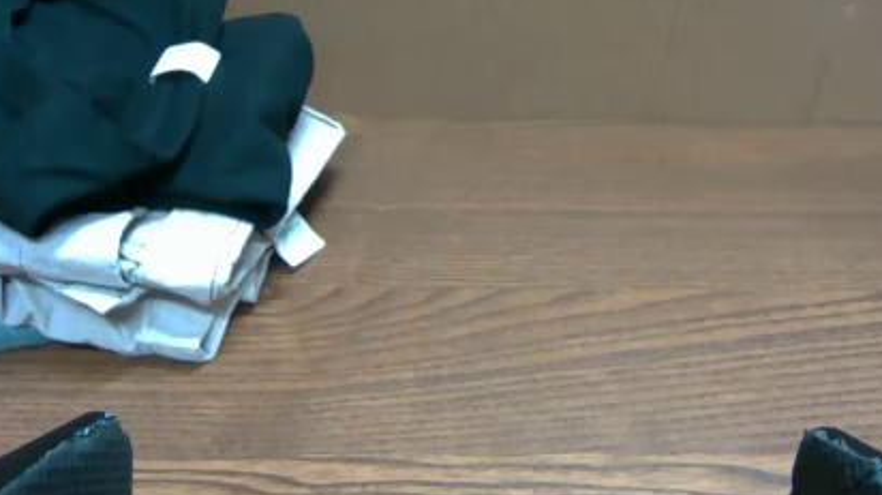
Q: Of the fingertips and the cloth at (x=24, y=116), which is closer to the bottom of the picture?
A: The fingertips
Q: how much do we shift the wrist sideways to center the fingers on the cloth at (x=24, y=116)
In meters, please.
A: 0.19 left
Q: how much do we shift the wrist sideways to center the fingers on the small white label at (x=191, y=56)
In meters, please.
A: 0.15 left
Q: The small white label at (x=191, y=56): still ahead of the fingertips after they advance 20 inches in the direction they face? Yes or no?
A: No
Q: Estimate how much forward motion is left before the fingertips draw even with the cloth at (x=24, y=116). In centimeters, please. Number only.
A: 21
